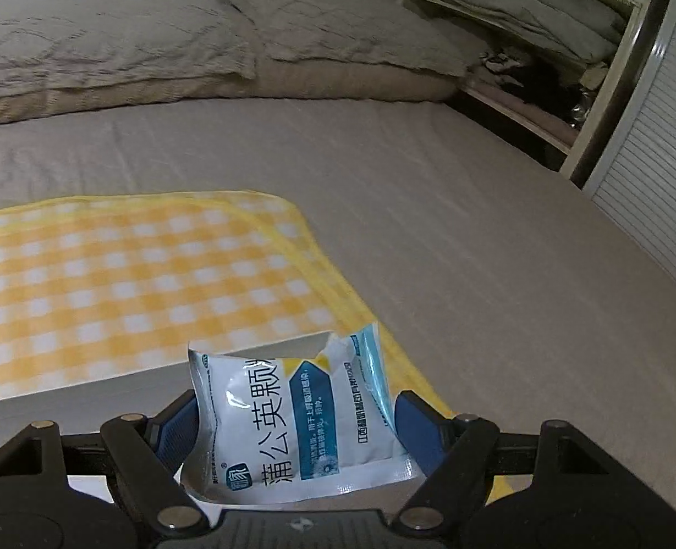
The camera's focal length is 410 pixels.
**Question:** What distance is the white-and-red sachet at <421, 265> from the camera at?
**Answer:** I can't tell, because I don't see any white-and-red sachet.

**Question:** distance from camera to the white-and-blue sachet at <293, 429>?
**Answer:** 12.9 centimeters

